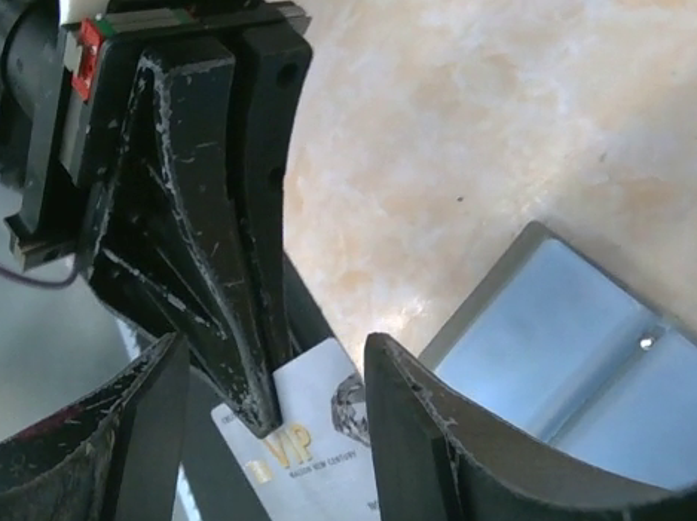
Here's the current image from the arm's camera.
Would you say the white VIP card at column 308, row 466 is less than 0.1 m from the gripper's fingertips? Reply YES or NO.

YES

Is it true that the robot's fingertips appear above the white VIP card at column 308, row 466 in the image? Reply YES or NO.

YES

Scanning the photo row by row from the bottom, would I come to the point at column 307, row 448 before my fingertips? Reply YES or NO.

YES

